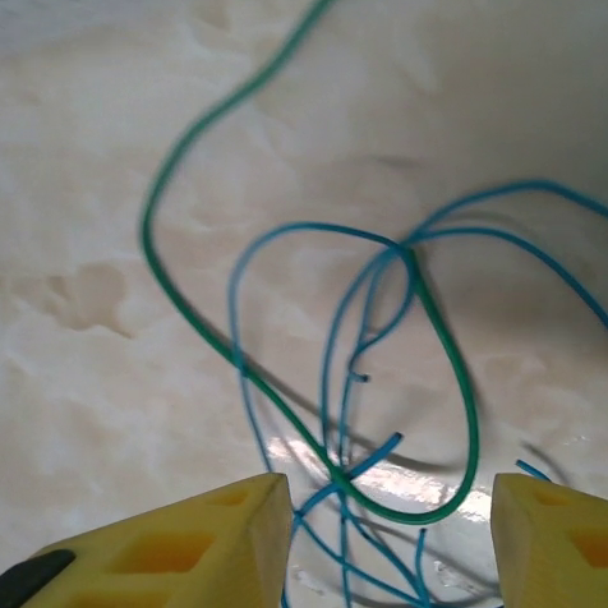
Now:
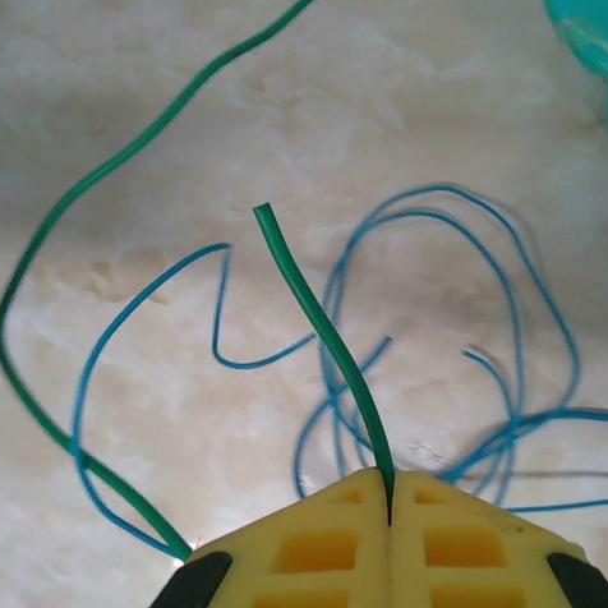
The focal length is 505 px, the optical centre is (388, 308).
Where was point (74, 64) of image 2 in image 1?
out of view
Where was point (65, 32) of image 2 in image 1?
out of view
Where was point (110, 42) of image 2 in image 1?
out of view
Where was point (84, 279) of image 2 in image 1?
[42, 296]
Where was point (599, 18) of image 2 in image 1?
out of view
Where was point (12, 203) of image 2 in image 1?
out of view
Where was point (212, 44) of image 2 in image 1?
out of view
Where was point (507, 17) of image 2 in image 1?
out of view
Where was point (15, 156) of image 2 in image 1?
out of view
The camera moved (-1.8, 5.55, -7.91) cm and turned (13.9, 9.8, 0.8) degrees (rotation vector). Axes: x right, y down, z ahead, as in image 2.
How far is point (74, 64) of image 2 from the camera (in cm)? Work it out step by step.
Match in image 1: out of view, so can't triangulate
Estimated depth ~ 25.6 cm
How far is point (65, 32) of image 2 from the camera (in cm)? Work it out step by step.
Match in image 1: out of view, so can't triangulate
Estimated depth ~ 25.9 cm
